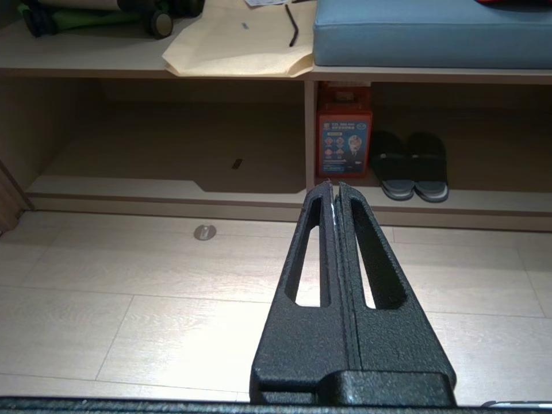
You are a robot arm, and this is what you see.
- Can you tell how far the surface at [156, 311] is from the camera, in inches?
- It's roughly 33.8 inches from the lens.
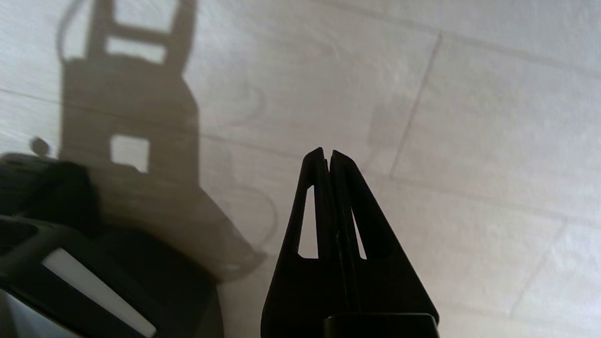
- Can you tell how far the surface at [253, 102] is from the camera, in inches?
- It's roughly 16.4 inches from the lens.
